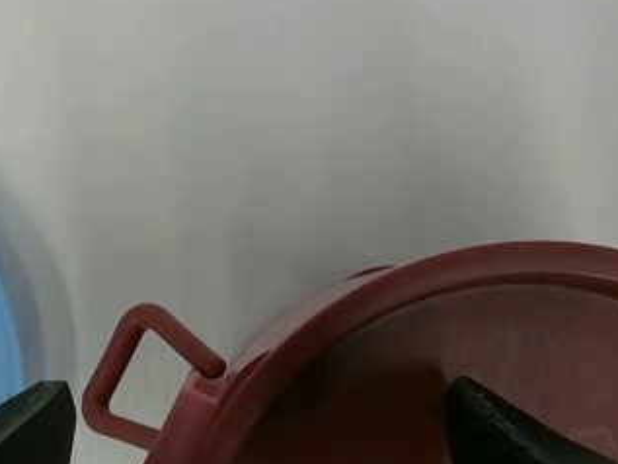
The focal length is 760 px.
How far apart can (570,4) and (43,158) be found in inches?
8.80

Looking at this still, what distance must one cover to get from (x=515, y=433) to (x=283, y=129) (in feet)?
0.705

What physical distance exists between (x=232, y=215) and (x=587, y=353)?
0.177 m

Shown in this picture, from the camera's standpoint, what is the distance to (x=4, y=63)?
0.302 metres

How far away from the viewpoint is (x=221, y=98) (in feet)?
1.016

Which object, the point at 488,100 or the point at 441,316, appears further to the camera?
the point at 488,100

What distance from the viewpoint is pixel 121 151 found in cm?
30.3

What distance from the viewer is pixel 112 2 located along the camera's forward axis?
30.9cm

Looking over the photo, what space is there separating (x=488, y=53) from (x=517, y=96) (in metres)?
0.021

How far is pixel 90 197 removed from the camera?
300 mm

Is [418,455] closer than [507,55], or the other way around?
[418,455]

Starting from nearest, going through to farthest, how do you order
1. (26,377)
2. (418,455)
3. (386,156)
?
(418,455)
(26,377)
(386,156)

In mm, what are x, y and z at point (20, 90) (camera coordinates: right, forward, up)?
(-115, 301, 56)

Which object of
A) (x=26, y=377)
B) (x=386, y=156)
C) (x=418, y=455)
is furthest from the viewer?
(x=386, y=156)

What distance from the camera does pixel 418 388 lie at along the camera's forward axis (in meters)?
0.149

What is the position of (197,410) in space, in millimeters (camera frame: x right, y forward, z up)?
(-21, 138, -33)

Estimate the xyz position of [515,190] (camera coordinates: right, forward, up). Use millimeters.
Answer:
(83, 319, 16)

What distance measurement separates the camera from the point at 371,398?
0.147 m

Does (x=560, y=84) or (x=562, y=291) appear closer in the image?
(x=562, y=291)

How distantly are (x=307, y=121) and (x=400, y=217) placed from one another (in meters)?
0.054

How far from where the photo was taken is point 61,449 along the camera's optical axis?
0.451 feet

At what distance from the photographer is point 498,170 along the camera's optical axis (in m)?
0.319

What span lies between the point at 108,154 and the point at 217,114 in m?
0.047
